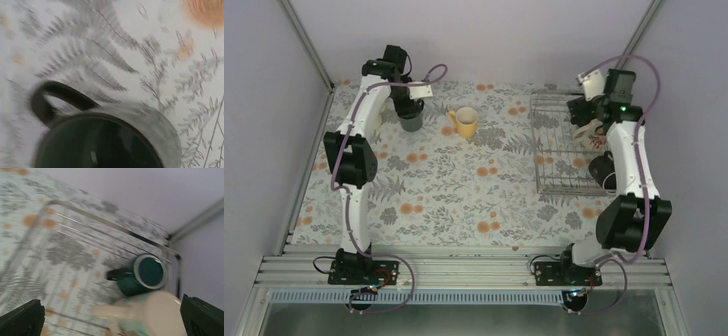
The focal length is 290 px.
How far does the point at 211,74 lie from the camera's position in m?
0.225

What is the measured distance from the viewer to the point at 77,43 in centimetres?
26.4

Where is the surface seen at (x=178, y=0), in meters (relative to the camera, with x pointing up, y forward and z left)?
(0.066, 0.231, -0.053)

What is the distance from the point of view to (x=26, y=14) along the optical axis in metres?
0.282

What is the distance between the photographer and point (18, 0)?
28.5 centimetres

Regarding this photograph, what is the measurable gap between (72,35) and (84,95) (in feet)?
0.182

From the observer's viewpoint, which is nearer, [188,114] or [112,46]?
[188,114]

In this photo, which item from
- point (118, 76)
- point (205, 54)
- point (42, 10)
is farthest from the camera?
point (42, 10)

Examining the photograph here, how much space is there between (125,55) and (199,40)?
63 millimetres

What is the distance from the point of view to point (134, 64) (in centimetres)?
24.6

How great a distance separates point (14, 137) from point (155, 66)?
0.163 metres

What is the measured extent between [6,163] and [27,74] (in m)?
0.098

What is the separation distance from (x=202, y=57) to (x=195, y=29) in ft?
0.072

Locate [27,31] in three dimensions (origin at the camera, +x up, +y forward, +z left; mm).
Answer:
(49, 283, 81)

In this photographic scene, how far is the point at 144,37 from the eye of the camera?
24.3 cm

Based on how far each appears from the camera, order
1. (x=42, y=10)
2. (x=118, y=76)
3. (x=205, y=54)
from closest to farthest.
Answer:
(x=205, y=54)
(x=118, y=76)
(x=42, y=10)

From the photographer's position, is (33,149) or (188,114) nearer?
(188,114)

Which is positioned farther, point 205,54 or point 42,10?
point 42,10

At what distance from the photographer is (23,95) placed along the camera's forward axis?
289mm

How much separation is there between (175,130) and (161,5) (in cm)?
10.3

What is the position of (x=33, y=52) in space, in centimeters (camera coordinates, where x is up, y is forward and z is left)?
(3.0, 28.2, 7.6)

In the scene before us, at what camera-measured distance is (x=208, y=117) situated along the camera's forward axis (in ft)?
0.742

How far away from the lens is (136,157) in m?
0.243
